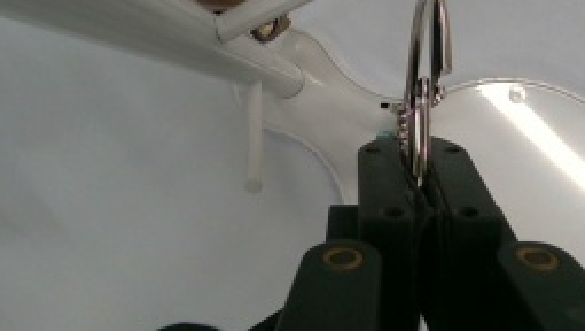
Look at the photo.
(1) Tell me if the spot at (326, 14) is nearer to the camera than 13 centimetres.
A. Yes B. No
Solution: B
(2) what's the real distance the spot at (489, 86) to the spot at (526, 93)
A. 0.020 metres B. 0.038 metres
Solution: A
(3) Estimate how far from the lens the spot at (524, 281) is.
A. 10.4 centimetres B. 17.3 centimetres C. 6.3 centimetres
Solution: C
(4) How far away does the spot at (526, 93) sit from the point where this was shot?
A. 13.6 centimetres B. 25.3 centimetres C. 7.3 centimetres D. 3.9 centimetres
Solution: B
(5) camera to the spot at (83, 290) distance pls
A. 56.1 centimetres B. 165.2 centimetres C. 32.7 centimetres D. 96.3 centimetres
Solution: C
